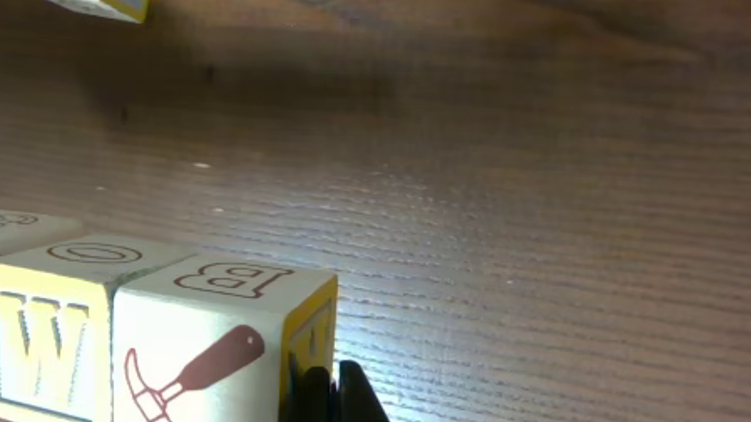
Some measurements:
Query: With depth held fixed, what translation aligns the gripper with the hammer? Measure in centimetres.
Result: 1.2 left; 1.8 up
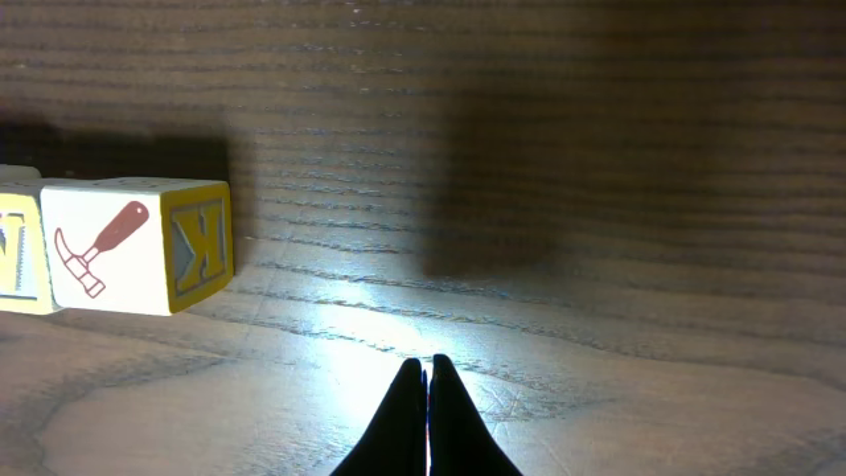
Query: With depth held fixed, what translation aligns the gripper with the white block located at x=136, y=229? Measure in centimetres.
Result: 6.4 left; 3.2 up
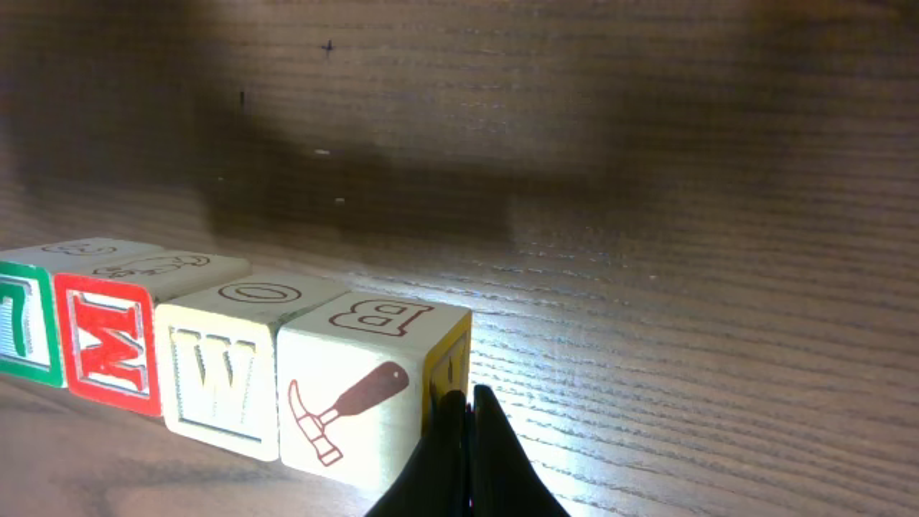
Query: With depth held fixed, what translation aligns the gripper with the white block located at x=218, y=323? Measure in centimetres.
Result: 4.7 left; 2.0 up
